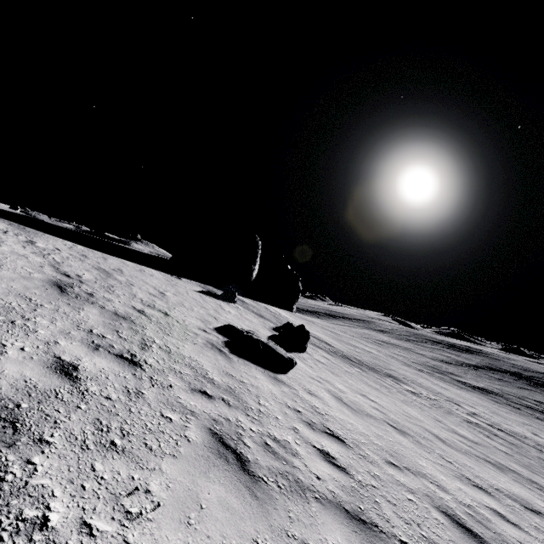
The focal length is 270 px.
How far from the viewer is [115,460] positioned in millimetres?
2570

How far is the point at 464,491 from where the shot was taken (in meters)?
5.82

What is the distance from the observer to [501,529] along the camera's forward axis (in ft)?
16.1

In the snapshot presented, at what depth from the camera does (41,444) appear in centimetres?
238

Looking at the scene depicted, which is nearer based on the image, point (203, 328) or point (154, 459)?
point (154, 459)

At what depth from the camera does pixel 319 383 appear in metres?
9.22

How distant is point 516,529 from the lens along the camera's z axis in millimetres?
5172

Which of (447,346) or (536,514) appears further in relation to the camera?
(447,346)

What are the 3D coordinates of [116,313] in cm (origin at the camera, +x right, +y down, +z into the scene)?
(-373, 99, 654)

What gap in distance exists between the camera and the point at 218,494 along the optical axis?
2732 mm

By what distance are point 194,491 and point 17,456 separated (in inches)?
59.5

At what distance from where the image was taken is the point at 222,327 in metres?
10.3

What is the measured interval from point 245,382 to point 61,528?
14.0 feet

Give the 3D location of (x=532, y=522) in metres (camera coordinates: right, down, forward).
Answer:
(5.56, 5.35, 5.81)

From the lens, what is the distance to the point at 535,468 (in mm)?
10922

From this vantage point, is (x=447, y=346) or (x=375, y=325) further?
(x=375, y=325)

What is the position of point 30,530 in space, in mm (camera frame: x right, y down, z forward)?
(-1575, 1686, 1771)

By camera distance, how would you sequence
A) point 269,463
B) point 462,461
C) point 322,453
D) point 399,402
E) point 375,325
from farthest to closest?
point 375,325 → point 399,402 → point 462,461 → point 322,453 → point 269,463

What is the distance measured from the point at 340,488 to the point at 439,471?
13.6 ft

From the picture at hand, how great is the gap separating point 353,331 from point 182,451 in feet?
161

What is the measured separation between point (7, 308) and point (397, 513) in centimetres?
674

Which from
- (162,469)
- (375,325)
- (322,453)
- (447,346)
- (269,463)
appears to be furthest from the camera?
(375,325)

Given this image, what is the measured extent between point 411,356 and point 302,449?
37.9 metres
